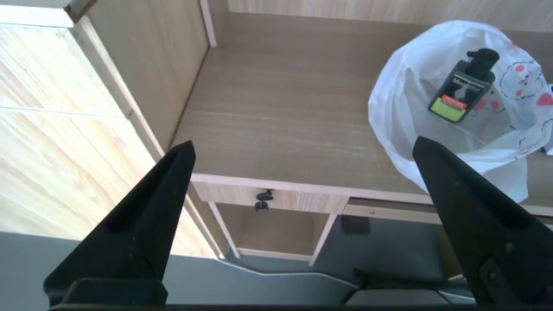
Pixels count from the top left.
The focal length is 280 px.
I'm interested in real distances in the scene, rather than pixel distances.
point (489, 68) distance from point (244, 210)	31.6 inches.
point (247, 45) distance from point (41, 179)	19.6 inches.
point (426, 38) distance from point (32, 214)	41.8 inches.
